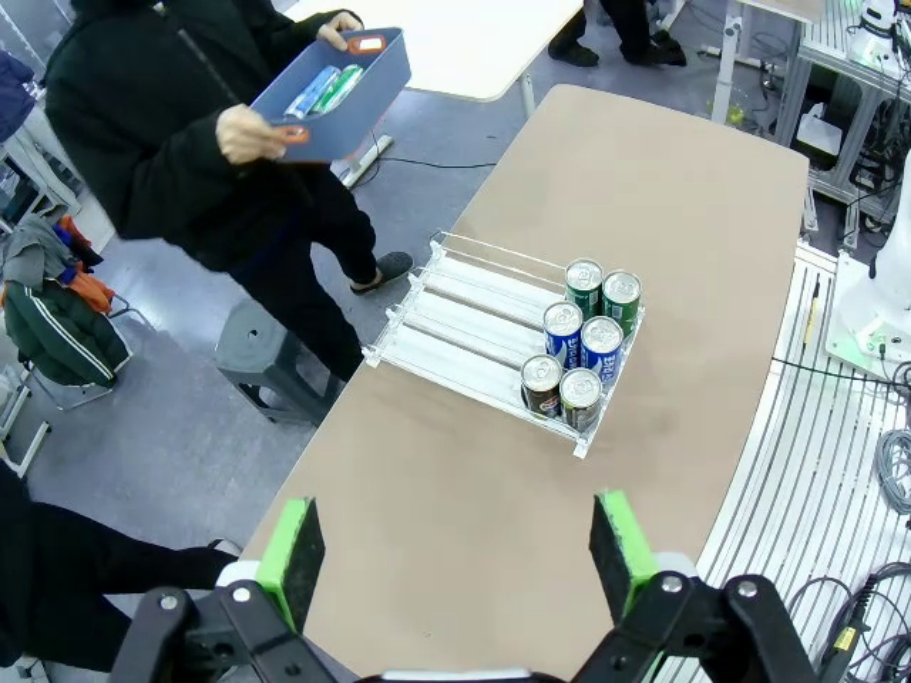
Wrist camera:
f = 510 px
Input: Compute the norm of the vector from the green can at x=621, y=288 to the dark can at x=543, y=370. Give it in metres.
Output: Approx. 0.150 metres
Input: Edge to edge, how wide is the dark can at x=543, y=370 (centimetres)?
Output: Approx. 4.4 centimetres
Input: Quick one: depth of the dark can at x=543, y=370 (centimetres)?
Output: Approx. 63.2 centimetres
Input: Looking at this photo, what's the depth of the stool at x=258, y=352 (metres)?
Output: Approx. 1.480 metres
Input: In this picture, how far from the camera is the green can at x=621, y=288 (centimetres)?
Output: Approx. 63.8 centimetres
